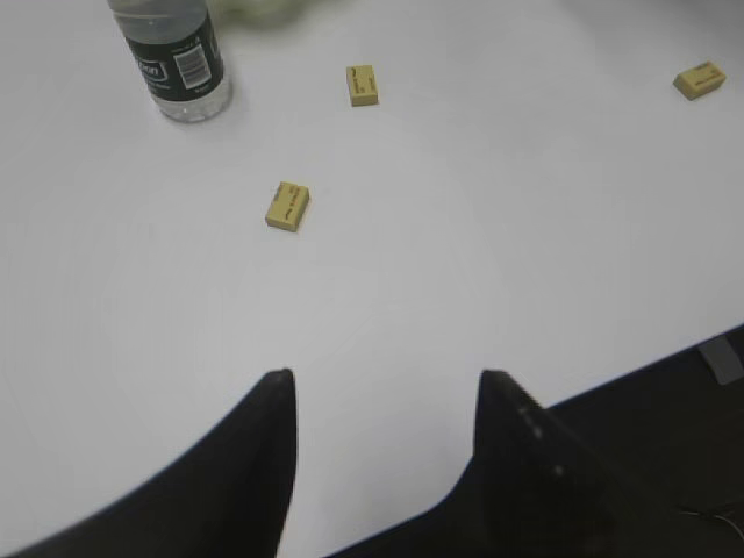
(1) depth of the bottle seen at (174, 58)
Solution: Estimated at 38.6 centimetres.
(2) which direction should the robot hand go, and how much, to face the bottle seen at (174, 58) straight on
Solution: Approximately 13.7 centimetres left and 6.2 centimetres up.
